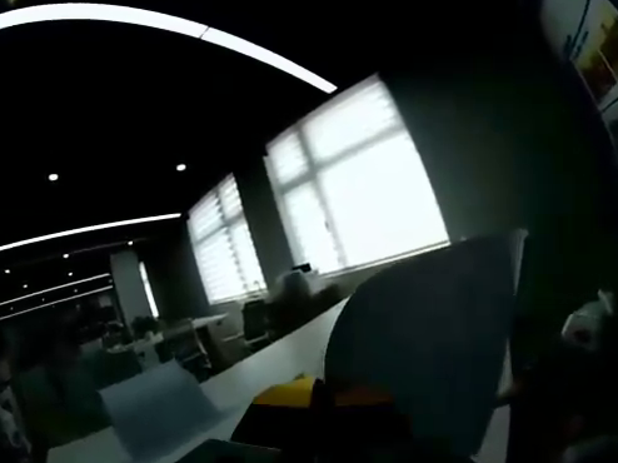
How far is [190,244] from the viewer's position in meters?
5.301

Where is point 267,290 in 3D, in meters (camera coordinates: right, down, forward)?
(-0.616, 0.862, 3.795)

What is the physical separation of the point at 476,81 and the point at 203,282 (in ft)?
17.865

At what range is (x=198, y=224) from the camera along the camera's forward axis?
15.875ft

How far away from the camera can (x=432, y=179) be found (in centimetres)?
215.9

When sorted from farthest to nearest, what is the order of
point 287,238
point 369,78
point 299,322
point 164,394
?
point 287,238 → point 299,322 → point 369,78 → point 164,394

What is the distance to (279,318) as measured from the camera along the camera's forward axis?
296.1 centimetres

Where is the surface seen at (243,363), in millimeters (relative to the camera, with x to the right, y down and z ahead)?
(-339, 661, 1200)

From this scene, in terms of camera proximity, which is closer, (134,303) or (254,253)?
(254,253)

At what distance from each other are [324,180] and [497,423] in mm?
2801

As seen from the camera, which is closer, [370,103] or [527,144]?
[527,144]

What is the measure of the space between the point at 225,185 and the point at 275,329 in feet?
8.115

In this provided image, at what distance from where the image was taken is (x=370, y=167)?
257.2 centimetres

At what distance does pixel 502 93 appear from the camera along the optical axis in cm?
158.2

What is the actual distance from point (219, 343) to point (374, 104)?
3.330 meters

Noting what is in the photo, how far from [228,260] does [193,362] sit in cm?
187.4

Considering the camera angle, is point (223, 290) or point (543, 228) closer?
point (543, 228)

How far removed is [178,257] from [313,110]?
419.5 cm

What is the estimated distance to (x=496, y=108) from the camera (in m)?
1.657

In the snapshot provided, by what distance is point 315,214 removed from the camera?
10.099ft

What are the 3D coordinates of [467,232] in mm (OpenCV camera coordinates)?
(1365, -20, 2012)

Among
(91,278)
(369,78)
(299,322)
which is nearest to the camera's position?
(369,78)

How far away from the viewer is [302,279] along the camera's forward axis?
8.894 feet
